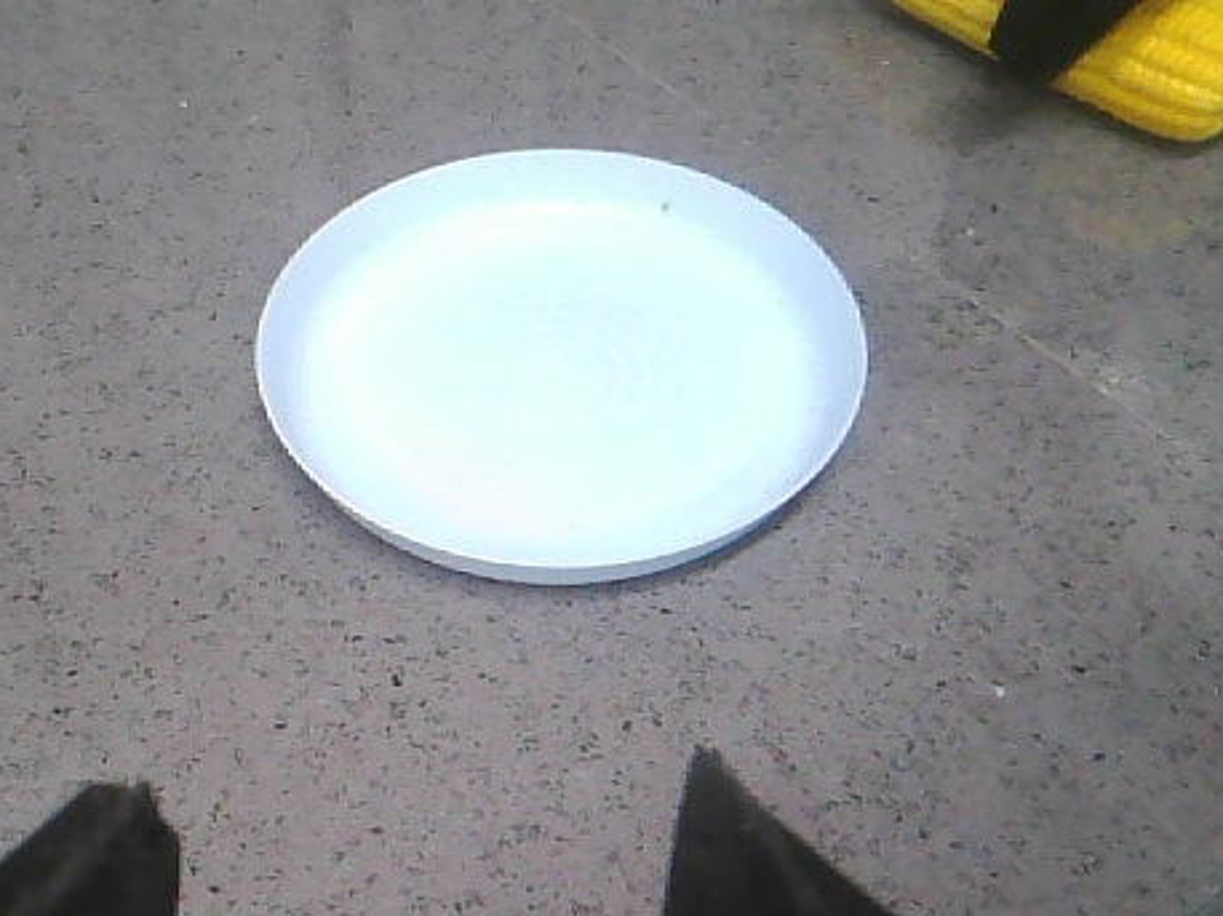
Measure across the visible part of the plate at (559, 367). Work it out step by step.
True size ≈ 18.3 cm
Edge pixels: (257, 367), (866, 367)
Size in pixels = 866 - 257 = 609 px
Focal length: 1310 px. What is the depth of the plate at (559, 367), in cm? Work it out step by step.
Distance from the camera = focal length * true size / size in pixels = 1310 * 18.3 / 609 = 39.4 cm
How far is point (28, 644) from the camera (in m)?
0.363
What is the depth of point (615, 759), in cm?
33.3
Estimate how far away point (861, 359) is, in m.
0.392
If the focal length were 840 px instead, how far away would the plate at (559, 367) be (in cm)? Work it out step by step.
Distance from the camera = focal length * true size / size in pixels = 840 * 18.3 / 609 = 25.2 cm
